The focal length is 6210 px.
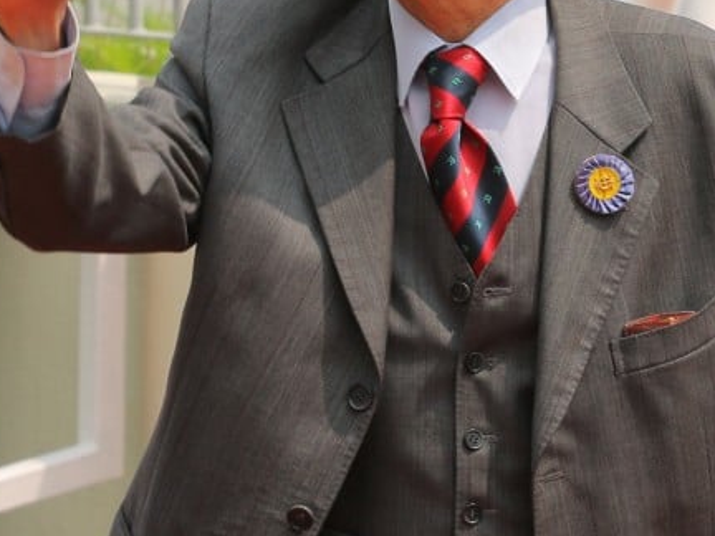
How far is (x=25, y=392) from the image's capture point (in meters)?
9.66

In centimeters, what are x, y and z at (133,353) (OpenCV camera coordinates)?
(-33, 13, 924)

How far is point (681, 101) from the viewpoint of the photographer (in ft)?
19.6

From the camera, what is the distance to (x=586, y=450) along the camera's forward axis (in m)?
5.75

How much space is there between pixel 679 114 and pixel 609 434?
0.37m

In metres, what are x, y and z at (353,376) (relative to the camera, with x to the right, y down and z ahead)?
(0.00, 0.10, 5.75)

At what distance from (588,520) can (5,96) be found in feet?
2.56

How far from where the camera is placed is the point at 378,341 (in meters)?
5.72

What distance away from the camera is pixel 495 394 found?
18.9 feet

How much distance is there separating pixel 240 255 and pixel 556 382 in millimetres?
334

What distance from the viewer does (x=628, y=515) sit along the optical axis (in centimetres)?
579

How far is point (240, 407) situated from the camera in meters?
5.79

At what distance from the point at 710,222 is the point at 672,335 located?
0.14 m

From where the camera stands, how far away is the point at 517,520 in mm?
5775

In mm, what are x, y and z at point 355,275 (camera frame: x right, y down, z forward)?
(-2, 7, 5750)

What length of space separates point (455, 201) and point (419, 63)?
196 mm

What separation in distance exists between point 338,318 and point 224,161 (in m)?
0.22

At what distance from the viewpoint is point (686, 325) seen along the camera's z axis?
5.84 meters
